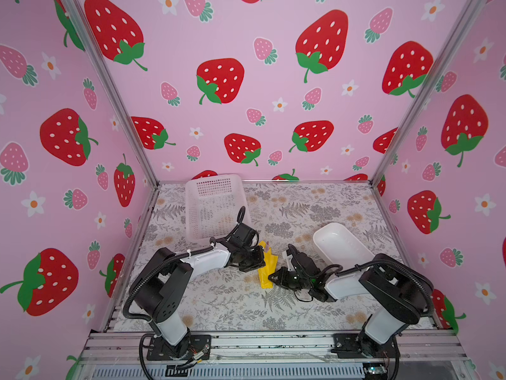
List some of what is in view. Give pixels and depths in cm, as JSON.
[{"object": "white rectangular plastic tray", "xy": [331, 242], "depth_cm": 100.7}]
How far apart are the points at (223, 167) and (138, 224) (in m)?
0.504
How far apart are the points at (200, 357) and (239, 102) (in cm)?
93.5
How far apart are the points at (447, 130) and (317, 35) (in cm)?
55.6
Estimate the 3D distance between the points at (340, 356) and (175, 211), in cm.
88.8
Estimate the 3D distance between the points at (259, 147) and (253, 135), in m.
0.077
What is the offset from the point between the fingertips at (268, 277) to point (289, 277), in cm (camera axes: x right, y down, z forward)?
6.6, -2.9, -9.4
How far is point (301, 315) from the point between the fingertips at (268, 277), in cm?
17.5
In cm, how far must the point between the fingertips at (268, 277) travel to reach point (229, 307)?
18.4
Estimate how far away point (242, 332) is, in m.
0.799
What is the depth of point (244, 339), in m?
0.781
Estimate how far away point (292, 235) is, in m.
1.031
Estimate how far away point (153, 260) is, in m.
0.500
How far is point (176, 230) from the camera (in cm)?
105.3
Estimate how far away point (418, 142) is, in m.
0.954
